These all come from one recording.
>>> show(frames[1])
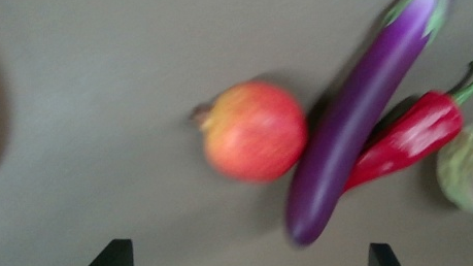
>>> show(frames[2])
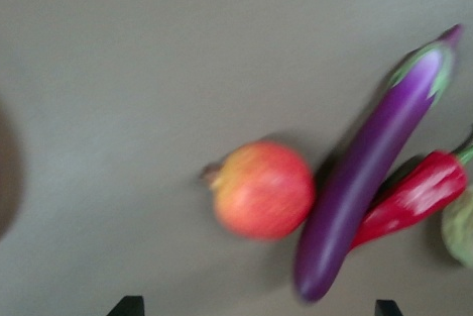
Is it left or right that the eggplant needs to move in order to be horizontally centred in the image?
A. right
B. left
B
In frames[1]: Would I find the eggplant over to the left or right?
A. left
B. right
B
